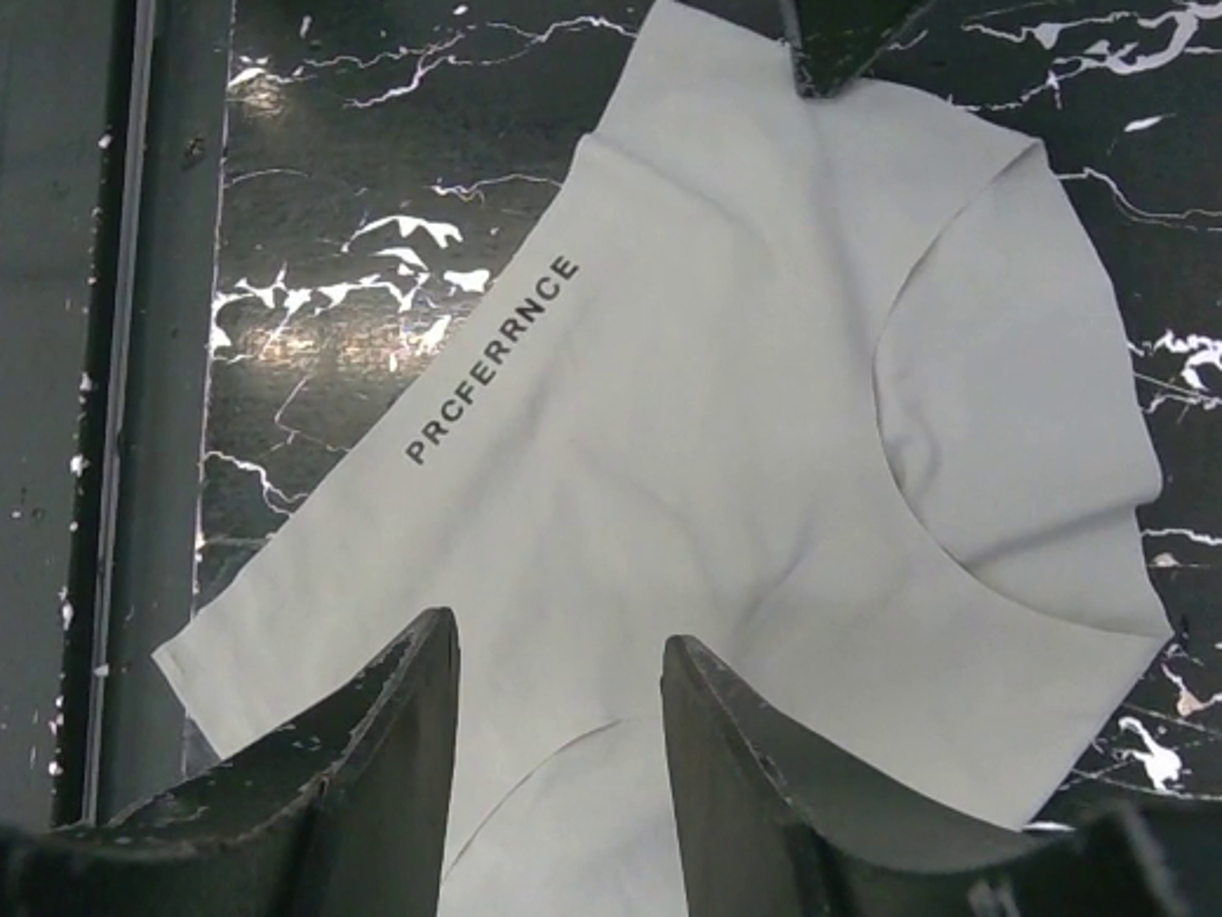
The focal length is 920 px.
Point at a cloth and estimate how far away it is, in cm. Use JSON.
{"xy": [783, 398], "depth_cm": 27.4}
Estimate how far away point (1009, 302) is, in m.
0.268
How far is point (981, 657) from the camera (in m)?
0.258
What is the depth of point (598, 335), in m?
0.285
